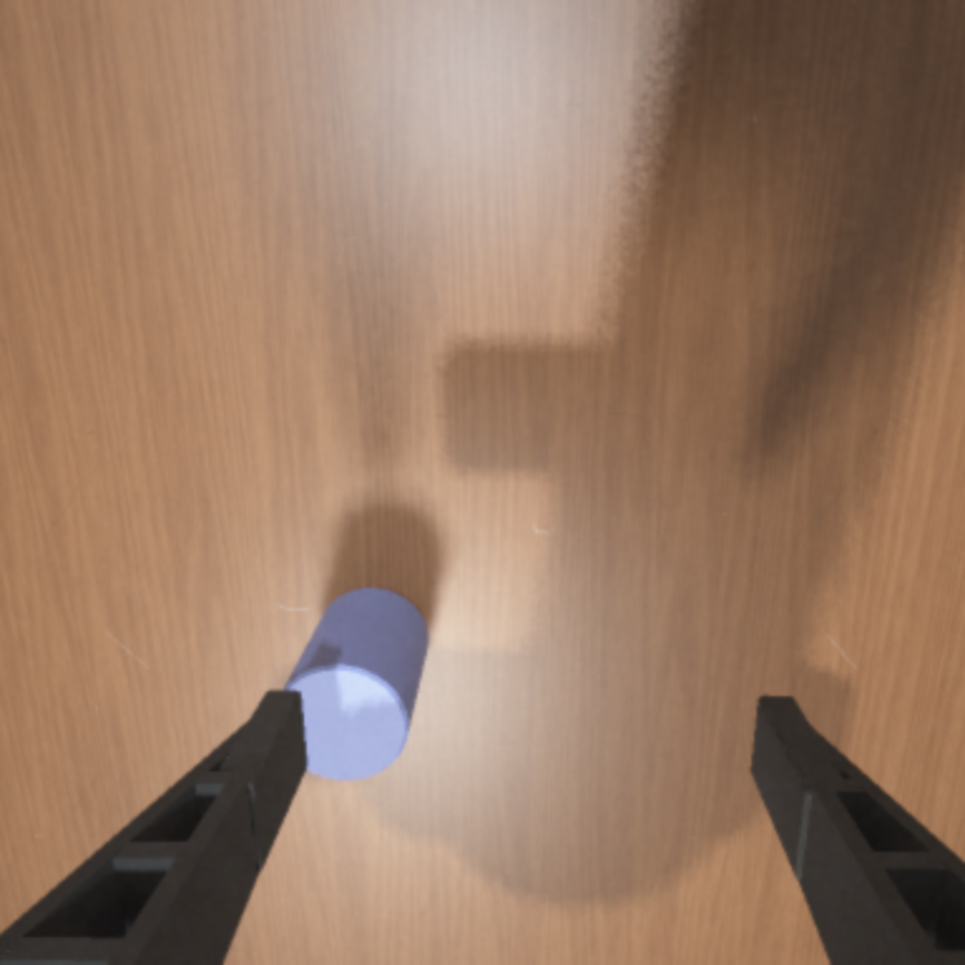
**Question:** How far does the hand have to reach forward to get level with the cylinder, in centimetres? Leave out the unit.
**Answer:** 2.0

**Question:** distance left right from fingers to the cylinder, in centimetres? Leave out the unit. Count left as positive.
**Answer:** +3.7

**Question:** how far to the spot at (561,521) from the fingertips
I need it in centimetres. Leave out the unit.
**Answer:** 6.5

